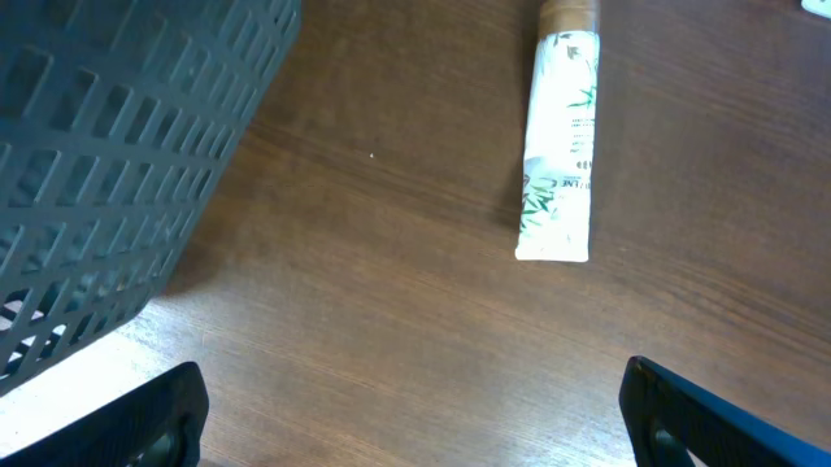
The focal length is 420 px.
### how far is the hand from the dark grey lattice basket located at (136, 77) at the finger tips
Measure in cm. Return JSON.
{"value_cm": 20.1}

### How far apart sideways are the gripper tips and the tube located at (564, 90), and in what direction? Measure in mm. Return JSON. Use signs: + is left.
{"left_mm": -115}

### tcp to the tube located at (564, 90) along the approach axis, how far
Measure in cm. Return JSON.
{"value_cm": 27.5}

